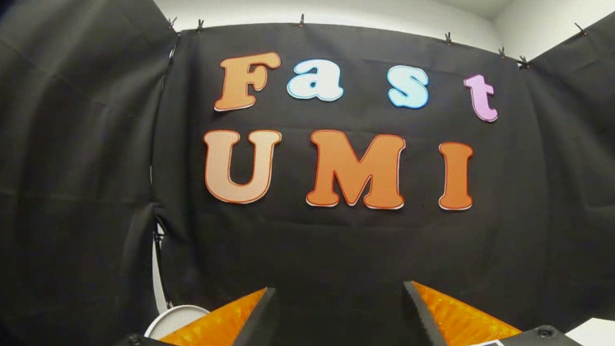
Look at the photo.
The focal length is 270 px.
Q1. Find the distance between the spot at (218,64) and the camera.
A1. 115.6 centimeters

Q2. Looking at this photo, what's the depth of the spot at (505,156)?
A2. 105.6 centimeters

Q3. camera to the spot at (221,231) distance pls
A3. 105.3 centimeters

Q4. what depth is the spot at (434,147) at
A4. 106.8 centimeters

Q5. Give me the range from the camera to the spot at (368,251).
A5. 99.8 centimeters

